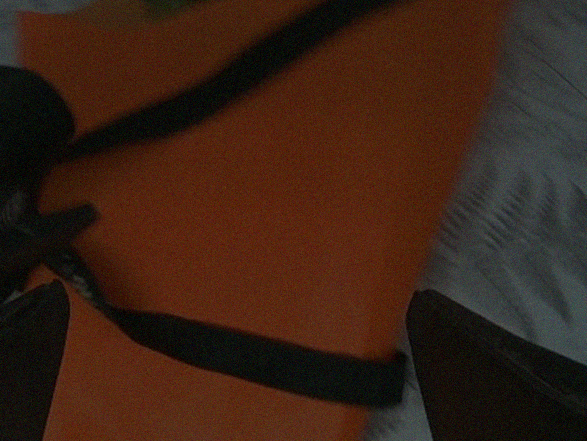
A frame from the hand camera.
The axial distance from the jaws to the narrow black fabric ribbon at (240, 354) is 8.1 centimetres.
